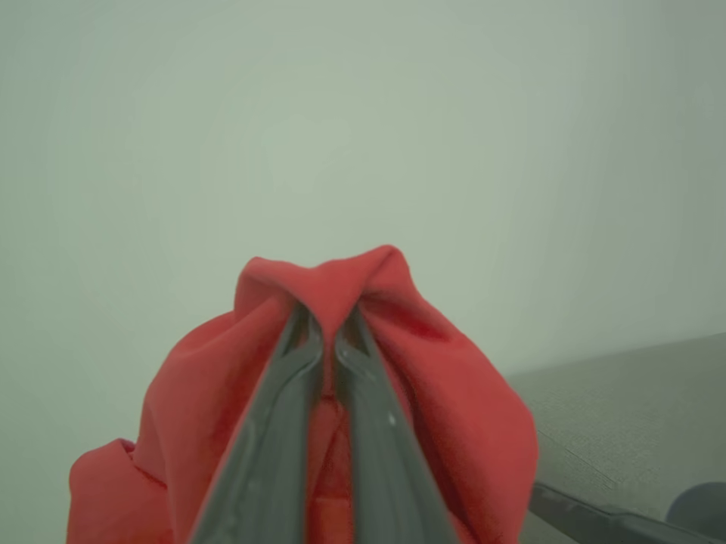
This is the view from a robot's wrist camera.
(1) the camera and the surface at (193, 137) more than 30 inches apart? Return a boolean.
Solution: False
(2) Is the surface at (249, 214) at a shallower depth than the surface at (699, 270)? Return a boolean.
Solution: True
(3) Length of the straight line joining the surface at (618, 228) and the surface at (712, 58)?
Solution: 16.6 inches
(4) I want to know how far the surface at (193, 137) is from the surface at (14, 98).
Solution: 7.2 inches
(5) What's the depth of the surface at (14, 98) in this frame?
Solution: 13.2 inches
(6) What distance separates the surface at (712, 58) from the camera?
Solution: 32.0 inches
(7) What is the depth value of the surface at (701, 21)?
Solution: 30.3 inches
